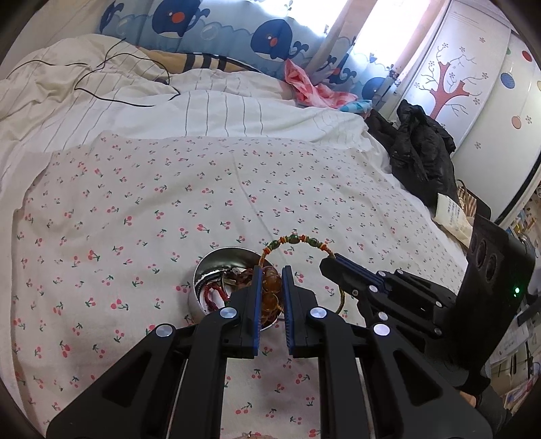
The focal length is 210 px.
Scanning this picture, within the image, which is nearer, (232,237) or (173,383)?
(173,383)

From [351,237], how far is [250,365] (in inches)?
10.98

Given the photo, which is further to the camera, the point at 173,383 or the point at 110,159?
the point at 110,159

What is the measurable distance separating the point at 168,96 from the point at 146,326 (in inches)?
22.87

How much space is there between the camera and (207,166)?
334mm

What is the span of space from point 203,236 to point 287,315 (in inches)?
8.29

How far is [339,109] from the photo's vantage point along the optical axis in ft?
2.787

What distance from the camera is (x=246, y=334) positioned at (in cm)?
6.7

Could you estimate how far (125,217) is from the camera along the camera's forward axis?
228 mm

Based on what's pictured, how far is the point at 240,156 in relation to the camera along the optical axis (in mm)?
388

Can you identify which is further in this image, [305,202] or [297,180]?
[297,180]

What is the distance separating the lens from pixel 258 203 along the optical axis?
1.132 feet

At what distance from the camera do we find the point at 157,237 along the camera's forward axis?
233mm

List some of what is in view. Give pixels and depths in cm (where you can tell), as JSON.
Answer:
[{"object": "black cable", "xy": [97, 69]}, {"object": "cherry-print sheet", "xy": [169, 202], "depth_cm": 27.7}, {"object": "paper packet", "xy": [451, 216]}, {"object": "striped white duvet", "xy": [169, 101], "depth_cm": 42.9}, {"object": "steel bowl", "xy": [216, 261], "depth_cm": 21.8}, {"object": "black garment", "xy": [419, 148], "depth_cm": 70.0}]

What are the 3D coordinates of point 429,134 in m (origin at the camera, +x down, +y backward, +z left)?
(-0.390, -0.684, -0.733)

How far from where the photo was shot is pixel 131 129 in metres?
0.336

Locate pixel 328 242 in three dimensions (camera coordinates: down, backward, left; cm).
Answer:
(3.7, -33.0, -9.7)

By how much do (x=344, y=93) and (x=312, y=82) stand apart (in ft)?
0.700
